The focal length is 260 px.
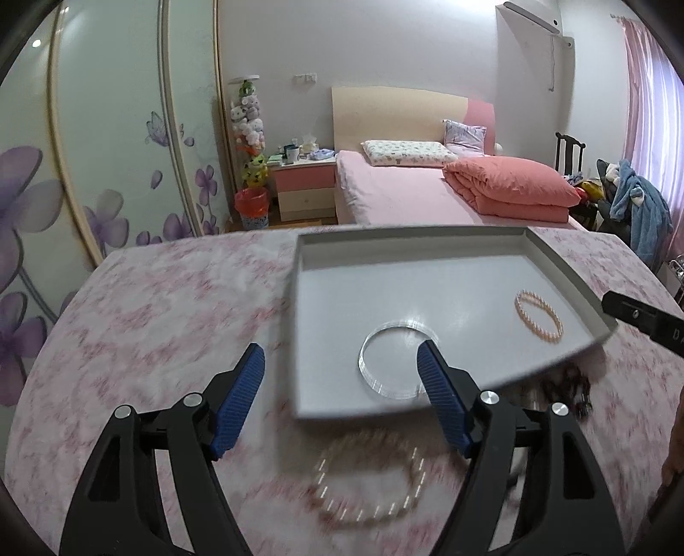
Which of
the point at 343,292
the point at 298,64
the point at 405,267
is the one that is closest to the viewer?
the point at 343,292

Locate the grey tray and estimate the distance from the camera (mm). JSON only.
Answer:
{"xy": [551, 256], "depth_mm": 268}

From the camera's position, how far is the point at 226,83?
4.955ft

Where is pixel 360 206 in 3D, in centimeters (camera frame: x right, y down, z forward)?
(8.9, -32.3, 117.1)

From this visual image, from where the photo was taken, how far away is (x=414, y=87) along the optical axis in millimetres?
1705

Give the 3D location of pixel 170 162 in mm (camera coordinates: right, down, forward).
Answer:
(-901, -609, 1081)

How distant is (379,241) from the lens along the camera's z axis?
30.4 cm

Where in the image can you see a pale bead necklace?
(372, 479)

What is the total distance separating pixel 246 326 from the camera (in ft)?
0.76

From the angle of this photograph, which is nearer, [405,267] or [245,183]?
[405,267]

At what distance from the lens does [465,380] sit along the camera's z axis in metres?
0.08

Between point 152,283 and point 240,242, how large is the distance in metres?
0.14

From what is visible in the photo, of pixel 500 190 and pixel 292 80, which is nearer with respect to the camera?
pixel 500 190

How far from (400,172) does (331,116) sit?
2.726 ft

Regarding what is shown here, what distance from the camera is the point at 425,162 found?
5.350 ft

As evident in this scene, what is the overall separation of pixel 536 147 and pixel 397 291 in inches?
119.01

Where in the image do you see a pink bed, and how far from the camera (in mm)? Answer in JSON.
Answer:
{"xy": [398, 192], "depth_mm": 1291}

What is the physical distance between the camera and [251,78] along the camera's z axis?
4.768 feet

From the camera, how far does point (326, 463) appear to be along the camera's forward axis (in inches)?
5.37

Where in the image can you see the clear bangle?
(395, 361)

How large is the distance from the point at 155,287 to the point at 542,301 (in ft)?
1.53
